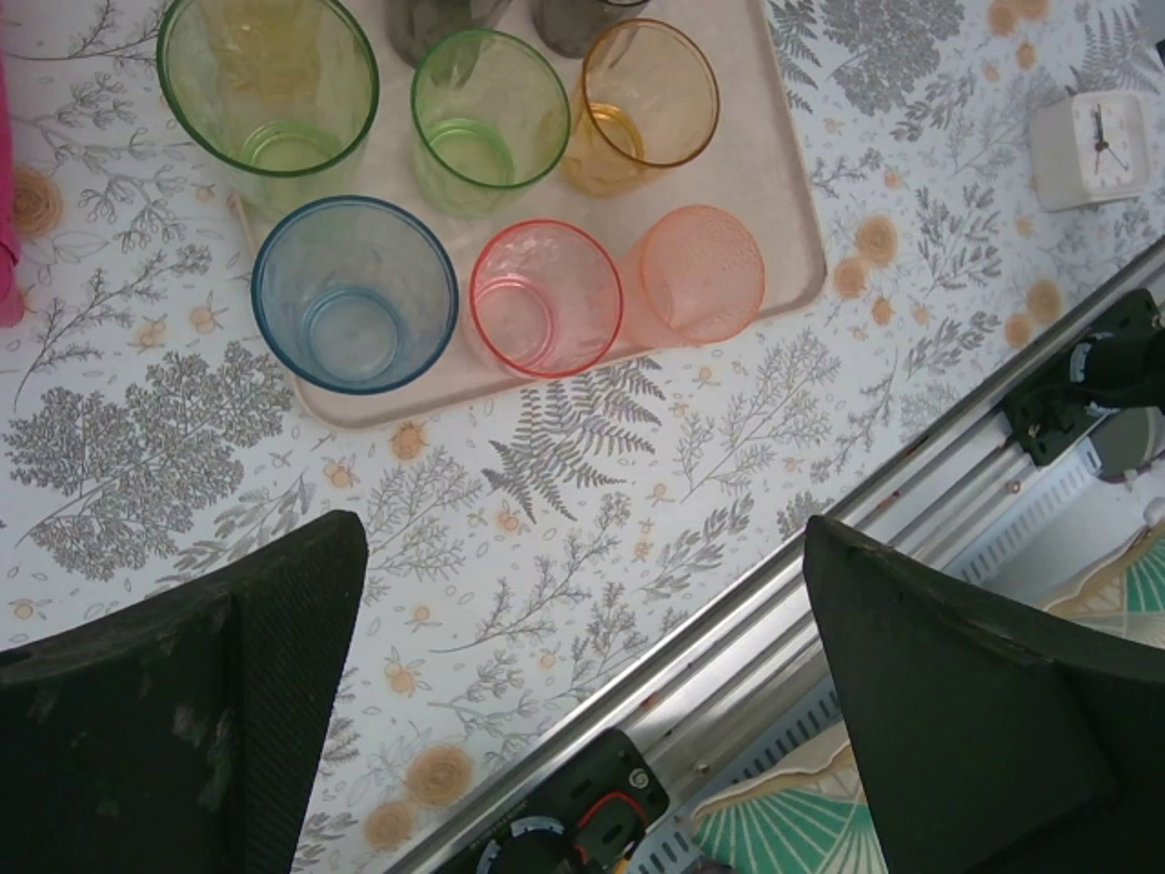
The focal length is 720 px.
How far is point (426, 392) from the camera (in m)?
0.442
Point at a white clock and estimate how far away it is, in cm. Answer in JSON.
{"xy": [1089, 144], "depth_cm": 58.5}
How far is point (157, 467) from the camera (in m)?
0.398
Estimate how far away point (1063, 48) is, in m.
0.620
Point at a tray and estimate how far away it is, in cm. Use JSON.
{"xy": [750, 173], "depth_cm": 51.5}
